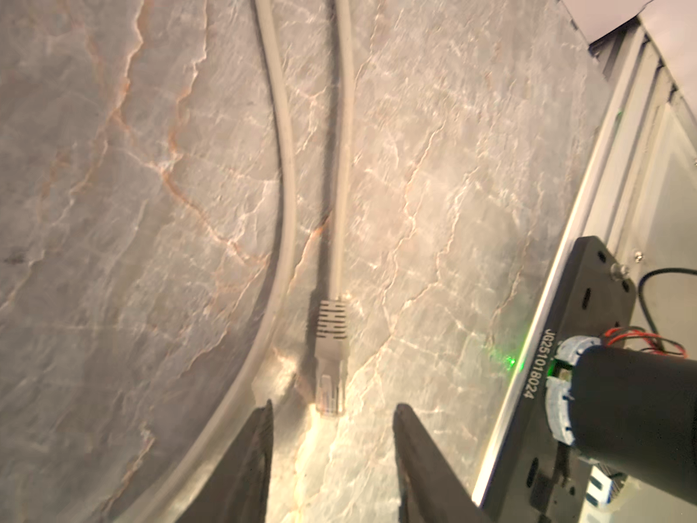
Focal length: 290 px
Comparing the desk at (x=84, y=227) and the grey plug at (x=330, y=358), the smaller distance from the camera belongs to the desk.
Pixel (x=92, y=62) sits 0.094 meters from the camera.
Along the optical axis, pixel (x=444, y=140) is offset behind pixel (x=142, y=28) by 0.065 meters.
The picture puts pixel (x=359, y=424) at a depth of 0.134 meters.
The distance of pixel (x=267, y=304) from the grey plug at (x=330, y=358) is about 0.033 meters.
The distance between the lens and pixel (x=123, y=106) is 0.098 meters.
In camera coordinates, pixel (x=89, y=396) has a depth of 0.090 meters.
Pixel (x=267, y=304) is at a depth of 0.118 meters.
